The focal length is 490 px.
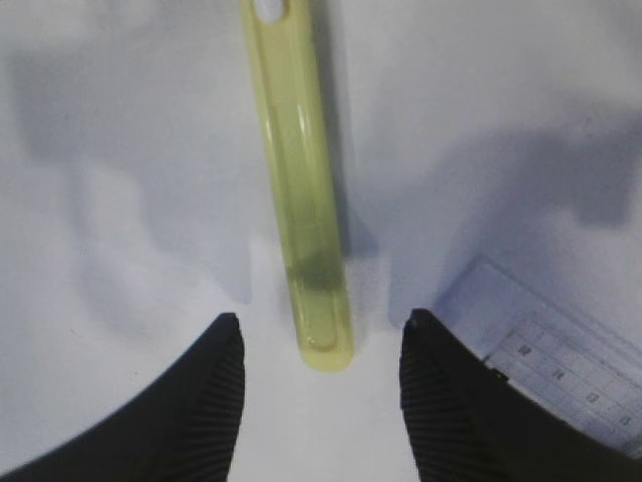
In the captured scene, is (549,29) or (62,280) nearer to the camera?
(549,29)

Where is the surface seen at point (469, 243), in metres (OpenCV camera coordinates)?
(0.037, 0.006, 0.126)

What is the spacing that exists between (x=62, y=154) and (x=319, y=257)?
0.08 meters

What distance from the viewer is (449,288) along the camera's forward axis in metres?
0.13

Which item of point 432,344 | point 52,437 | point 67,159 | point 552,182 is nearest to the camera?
point 432,344

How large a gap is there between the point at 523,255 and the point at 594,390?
4.2 cm

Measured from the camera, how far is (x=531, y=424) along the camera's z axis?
0.07 m

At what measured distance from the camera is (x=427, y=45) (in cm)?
11.3

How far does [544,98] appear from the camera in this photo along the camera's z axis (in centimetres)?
11.2

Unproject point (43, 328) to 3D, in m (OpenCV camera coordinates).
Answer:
(-0.090, 0.034, 0.160)

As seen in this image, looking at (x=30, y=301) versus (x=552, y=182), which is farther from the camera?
(x=30, y=301)

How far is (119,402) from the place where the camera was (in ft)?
0.54

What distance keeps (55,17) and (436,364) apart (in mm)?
123

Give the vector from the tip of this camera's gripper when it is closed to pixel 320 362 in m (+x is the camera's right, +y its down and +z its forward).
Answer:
(0.000, 0.014, 0.017)

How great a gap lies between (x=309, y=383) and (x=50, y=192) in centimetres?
9.4

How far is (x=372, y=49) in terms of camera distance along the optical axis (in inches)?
4.53

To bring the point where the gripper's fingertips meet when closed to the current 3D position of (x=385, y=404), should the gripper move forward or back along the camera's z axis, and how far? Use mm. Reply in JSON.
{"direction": "forward", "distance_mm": 24}

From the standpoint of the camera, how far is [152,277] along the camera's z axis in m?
0.15

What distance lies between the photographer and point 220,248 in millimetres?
139

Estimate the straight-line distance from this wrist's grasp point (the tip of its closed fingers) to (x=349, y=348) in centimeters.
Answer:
2.0

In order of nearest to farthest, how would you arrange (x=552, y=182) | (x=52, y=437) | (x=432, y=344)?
1. (x=432, y=344)
2. (x=552, y=182)
3. (x=52, y=437)

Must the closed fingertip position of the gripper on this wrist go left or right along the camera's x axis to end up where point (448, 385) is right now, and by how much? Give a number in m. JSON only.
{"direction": "right", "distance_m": 0.022}

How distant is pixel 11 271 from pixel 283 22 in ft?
0.38

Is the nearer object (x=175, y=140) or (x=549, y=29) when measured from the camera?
(x=549, y=29)

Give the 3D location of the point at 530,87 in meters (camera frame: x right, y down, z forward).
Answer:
(0.047, -0.030, 0.112)

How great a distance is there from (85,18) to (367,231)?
0.09 m

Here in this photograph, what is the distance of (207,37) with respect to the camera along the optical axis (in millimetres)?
121
